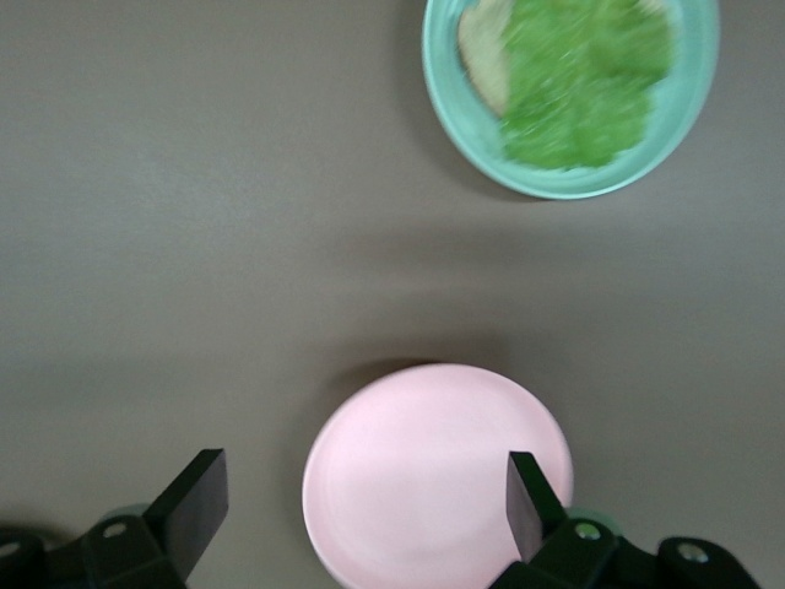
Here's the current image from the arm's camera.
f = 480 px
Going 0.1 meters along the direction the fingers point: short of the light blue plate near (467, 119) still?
yep
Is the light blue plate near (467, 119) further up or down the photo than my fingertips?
up
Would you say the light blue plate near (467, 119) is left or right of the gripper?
right
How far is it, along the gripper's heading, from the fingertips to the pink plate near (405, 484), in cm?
19.6
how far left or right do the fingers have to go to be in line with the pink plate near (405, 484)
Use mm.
right 17
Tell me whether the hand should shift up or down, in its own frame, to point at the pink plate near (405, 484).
down
